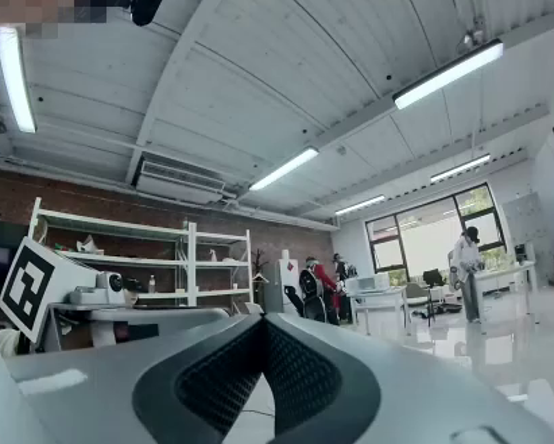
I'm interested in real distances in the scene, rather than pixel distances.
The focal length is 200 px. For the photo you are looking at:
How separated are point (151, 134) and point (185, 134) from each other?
42.0cm

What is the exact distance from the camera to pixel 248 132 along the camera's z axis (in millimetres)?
2372

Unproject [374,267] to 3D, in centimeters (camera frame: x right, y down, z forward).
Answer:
(268.3, 127.4, 533.6)

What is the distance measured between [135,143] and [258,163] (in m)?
1.746

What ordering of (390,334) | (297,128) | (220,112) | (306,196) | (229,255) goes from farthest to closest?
(306,196) → (229,255) → (390,334) → (297,128) → (220,112)

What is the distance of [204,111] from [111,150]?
4.887 ft

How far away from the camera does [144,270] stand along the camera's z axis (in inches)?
104.94

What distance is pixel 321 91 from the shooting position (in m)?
1.853

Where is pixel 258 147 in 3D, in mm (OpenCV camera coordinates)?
(-254, -1015, 2688)

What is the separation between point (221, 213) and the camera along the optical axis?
154.15 inches

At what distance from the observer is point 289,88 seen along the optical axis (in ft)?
5.883

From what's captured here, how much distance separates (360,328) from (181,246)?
3465mm

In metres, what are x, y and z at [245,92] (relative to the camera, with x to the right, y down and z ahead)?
(-0.296, -1.269, 1.784)

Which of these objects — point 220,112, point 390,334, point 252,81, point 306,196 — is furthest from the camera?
point 306,196

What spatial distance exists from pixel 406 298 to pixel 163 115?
4.116m

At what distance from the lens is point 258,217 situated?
4347mm

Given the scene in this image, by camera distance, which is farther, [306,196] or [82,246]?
[306,196]

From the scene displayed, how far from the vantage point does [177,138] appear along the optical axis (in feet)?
7.449

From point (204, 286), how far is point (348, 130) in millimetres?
3157

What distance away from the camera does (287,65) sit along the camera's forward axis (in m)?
1.540

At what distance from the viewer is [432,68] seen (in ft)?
4.892

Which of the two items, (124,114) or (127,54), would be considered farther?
(124,114)

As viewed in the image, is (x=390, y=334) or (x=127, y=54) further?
(x=390, y=334)
